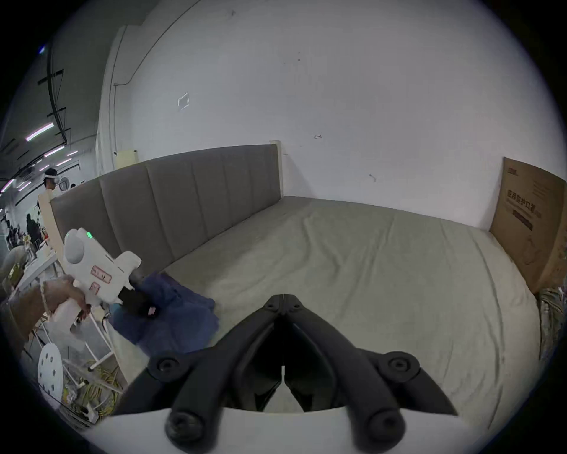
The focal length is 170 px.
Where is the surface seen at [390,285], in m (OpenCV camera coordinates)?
(0.272, 0.149, 0.354)

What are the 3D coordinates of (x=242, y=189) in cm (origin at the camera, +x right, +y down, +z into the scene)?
(-19.2, -17.6, 75.7)

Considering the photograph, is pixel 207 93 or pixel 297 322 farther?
pixel 207 93

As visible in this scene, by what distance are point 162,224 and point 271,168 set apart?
2.217 feet

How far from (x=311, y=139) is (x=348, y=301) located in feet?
2.949

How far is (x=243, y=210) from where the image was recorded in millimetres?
788

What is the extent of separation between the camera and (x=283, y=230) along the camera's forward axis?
26.32 inches

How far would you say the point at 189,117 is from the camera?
125.5 cm

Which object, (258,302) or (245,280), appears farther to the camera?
(245,280)

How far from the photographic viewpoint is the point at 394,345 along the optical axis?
0.708ft

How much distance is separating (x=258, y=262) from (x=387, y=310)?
36.8cm

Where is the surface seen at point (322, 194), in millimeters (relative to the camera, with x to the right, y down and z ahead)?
(250, -204, 1027)

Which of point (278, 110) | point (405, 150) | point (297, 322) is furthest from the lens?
point (278, 110)

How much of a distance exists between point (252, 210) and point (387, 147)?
0.806 metres

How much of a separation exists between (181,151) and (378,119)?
185.4 cm

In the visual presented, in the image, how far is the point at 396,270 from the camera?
15.81 inches

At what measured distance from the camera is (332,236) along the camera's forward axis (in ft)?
1.960

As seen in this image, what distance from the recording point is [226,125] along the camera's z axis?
1.123 metres

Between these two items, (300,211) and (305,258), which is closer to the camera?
(305,258)

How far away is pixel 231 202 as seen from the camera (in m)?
0.713

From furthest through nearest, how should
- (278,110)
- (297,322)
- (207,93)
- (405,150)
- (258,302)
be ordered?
1. (207,93)
2. (278,110)
3. (405,150)
4. (258,302)
5. (297,322)

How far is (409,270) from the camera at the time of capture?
1.286 feet

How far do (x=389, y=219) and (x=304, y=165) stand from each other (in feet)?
1.959
